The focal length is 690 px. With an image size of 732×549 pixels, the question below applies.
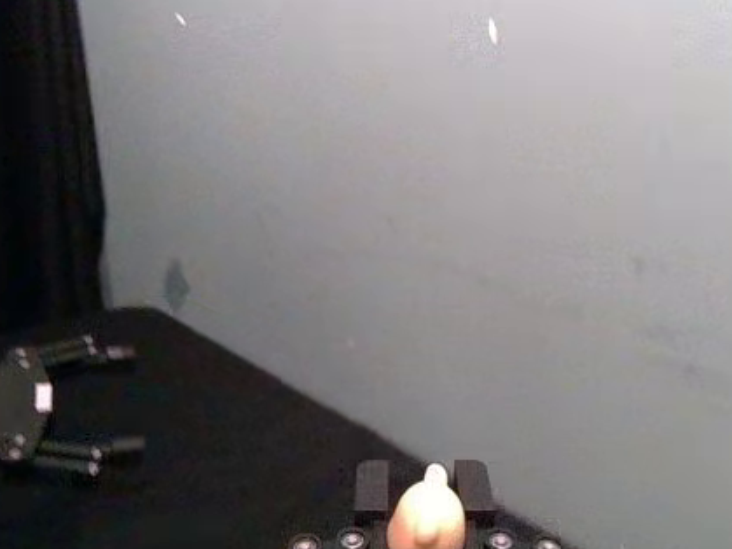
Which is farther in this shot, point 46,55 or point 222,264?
point 46,55

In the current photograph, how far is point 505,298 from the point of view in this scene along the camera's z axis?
20.08 inches

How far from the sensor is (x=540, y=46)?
1.469ft

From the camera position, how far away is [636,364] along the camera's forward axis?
1.448 feet

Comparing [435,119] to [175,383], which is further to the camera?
[175,383]

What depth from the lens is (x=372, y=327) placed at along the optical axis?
24.79 inches

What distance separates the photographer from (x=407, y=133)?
551mm

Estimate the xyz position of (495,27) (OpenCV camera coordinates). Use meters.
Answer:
(0.090, -0.171, 0.470)

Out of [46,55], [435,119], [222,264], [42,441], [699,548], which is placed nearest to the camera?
[42,441]

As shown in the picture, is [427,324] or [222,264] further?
[222,264]

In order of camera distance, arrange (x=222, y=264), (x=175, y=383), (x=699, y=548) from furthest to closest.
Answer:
(x=222, y=264) → (x=175, y=383) → (x=699, y=548)

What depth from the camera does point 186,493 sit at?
0.56m

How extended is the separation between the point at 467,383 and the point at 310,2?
0.36 m

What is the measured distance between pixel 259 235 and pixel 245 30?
0.21 metres

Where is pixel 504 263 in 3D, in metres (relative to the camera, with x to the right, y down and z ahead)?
(0.102, -0.009, 0.505)

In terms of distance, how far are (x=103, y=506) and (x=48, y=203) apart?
22.70 inches

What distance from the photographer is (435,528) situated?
0.14 metres

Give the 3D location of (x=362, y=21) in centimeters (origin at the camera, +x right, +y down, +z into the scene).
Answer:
(-0.2, -20.8, 56.3)

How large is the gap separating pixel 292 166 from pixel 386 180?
129 mm

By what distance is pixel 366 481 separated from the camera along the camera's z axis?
0.497 ft

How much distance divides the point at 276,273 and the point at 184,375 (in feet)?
0.51

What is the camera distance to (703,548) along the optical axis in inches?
16.98

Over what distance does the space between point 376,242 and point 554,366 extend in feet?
0.64
